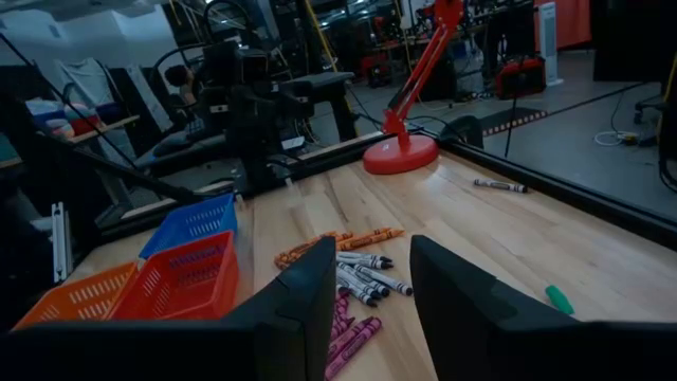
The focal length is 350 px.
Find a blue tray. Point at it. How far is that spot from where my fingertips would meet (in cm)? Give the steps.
Where the fingertips would meet: pixel (376, 251), depth ≈ 10.9 cm
Blue tray: pixel (205, 218), depth ≈ 58.7 cm
Ahead = object depth − fingertip depth = 58.7 − 10.9 = 47.8 cm
Right of the fingertips ≈ -24.6 cm
Down from the fingertips ≈ 2.6 cm
Total distance = √(ahead² + right² + down²) = √(47.8² + (-24.6)² + 2.6²) = 53.8 cm
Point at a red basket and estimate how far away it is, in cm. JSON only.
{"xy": [182, 287], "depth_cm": 44.7}
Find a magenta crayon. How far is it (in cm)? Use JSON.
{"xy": [372, 327], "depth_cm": 30.5}
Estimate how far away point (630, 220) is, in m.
0.336
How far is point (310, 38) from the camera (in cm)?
135.3
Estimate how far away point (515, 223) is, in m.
0.398
